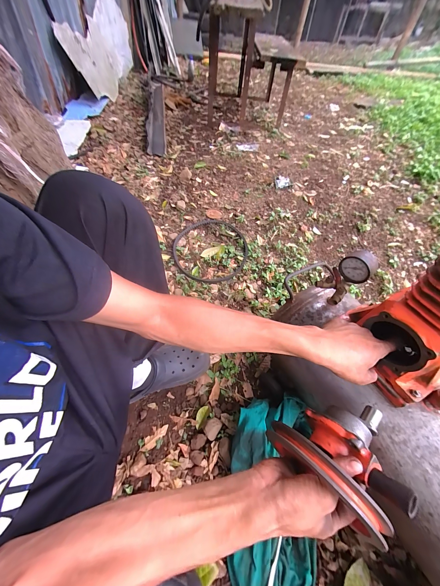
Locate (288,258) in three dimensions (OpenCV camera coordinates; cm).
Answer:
(29.0, -14.5, 91.3)

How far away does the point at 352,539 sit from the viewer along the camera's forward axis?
42.7cm

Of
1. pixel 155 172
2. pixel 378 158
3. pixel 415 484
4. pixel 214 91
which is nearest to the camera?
pixel 415 484

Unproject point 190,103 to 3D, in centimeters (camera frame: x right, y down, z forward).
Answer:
(-28.5, -181.7, 206.0)

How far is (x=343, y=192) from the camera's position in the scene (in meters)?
1.266

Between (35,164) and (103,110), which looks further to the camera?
(103,110)

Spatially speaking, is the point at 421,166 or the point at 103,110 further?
the point at 103,110

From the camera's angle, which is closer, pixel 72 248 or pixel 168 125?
pixel 72 248

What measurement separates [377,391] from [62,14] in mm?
2472

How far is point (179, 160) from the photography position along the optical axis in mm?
1369

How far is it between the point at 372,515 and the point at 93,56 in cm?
260.0

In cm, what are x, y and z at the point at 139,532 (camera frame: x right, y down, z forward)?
(-8.1, 24.2, 21.7)

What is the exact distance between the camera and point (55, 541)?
0.214 meters

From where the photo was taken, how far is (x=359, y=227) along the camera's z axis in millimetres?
1044

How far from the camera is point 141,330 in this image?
0.307 m

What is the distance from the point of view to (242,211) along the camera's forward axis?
1103 millimetres

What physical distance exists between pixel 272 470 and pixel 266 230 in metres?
0.938

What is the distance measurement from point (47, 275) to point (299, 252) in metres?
0.891

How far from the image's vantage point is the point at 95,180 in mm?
246

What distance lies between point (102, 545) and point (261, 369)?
0.496 m

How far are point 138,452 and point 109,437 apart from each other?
0.688 feet

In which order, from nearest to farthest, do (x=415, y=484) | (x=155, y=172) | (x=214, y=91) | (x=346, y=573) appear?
1. (x=415, y=484)
2. (x=346, y=573)
3. (x=155, y=172)
4. (x=214, y=91)

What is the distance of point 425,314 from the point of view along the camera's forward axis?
27.3 cm
